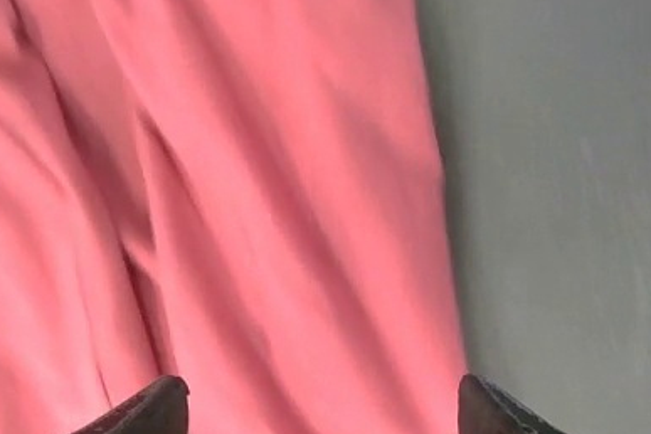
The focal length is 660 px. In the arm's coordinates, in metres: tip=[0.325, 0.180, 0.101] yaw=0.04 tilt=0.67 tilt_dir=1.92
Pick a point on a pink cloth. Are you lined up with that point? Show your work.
Pink cloth: pixel (120, 127)
Spot straight below the gripper: (377, 307)
Offset right in the image ≈ -0.086 m
Offset up in the image ≈ 0.058 m
Image right, in the arm's axes = (cos(yaw), sin(yaw)) = (cos(0.04), sin(0.04)) = (0.999, 0.040)
Image up, in the arm's axes = (-sin(yaw), cos(yaw)) = (-0.040, 0.999)
Move = offset right · image right + offset up · image up = -0.086 · (0.999, 0.040) + 0.058 · (-0.040, 0.999) = (-0.088, 0.055) m
Target = tip + move = (0.325, 0.180) + (-0.088, 0.055) = (0.237, 0.235) m
Distance to move = √((-0.088)² + 0.055²) = 0.104 m
Lined up (within 0.02 m)? 0.104 ≥ 0.02, so no
